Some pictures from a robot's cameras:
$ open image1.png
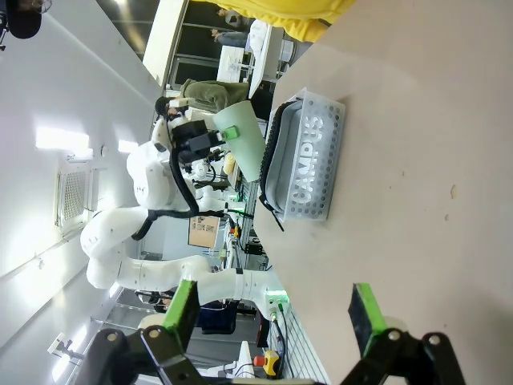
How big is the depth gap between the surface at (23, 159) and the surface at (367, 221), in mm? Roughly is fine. By about 2111 millimetres.
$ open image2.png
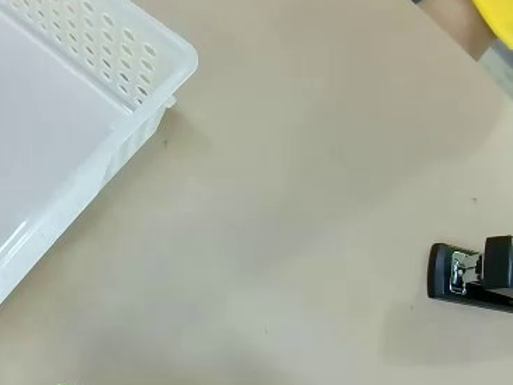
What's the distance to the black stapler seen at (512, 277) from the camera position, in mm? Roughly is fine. Roughly 216 millimetres.
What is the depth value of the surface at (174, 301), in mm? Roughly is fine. Maybe 239 millimetres.
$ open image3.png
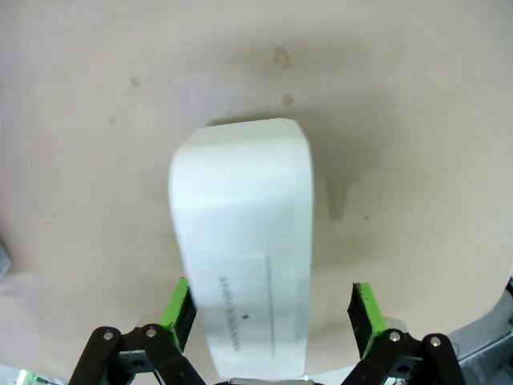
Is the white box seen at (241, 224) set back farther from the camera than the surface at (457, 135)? nope
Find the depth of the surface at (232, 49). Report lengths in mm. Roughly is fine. The depth is 133 millimetres.
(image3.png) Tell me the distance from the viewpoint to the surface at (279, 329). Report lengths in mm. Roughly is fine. It's roughly 125 millimetres from the lens.
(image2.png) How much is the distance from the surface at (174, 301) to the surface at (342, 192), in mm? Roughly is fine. About 102 millimetres apart.
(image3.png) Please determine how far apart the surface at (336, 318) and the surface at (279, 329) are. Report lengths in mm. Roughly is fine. 110 millimetres
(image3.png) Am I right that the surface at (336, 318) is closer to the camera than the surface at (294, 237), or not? nope
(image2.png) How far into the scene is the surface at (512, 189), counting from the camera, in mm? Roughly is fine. Around 282 millimetres.
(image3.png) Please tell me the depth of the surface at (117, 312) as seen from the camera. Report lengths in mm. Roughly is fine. It's roughly 221 millimetres from the lens.
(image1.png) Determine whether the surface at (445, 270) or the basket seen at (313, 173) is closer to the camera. That would be the surface at (445, 270).
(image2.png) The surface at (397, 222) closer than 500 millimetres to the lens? yep
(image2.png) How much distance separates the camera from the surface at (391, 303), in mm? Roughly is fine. Close to 253 millimetres.
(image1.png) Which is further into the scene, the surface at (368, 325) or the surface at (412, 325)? the surface at (412, 325)
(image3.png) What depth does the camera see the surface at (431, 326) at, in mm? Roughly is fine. Looks like 221 millimetres.
